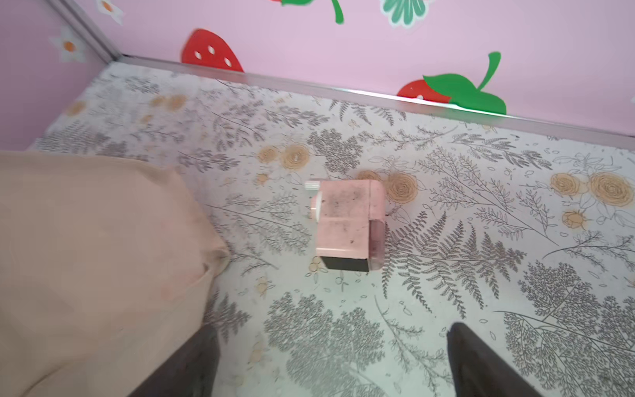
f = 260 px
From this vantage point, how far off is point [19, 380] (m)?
0.140 meters
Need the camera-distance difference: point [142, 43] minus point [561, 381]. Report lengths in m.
0.347 meters
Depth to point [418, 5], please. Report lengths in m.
0.290 meters
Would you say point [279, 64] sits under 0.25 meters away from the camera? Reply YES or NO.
NO
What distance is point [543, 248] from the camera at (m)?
0.252 meters
